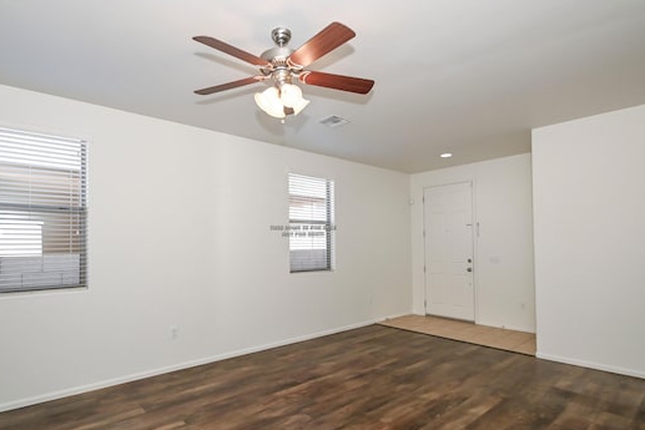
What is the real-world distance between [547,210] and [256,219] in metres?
3.47

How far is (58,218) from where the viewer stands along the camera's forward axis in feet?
10.1

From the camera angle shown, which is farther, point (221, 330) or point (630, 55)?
point (221, 330)

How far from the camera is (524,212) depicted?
5.46m

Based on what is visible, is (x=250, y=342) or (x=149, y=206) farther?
(x=250, y=342)

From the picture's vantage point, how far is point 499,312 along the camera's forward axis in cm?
564

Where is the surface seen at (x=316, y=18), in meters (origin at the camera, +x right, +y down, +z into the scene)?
(-0.04, -1.15, 2.12)

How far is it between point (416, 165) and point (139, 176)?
170 inches

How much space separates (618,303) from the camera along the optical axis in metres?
3.79

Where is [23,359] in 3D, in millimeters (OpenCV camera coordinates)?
(-2550, 1232, 2794)

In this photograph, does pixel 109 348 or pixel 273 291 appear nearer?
pixel 109 348

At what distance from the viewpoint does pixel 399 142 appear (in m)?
4.73

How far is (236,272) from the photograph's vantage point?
4.23 metres

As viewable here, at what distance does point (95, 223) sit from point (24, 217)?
1.76 feet

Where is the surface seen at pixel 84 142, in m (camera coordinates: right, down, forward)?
(-2.29, -0.69, 3.28)

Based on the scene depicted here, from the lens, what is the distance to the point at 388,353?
433cm

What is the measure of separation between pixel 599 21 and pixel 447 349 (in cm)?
365

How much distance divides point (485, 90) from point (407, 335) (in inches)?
136

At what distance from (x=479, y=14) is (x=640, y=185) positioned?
9.50 ft

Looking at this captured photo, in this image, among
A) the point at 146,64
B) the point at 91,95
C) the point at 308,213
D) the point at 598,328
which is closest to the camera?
the point at 146,64

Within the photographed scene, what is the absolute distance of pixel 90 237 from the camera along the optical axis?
3.21 m

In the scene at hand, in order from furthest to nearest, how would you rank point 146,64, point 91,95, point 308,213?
point 308,213, point 91,95, point 146,64

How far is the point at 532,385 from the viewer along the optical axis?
3.39m
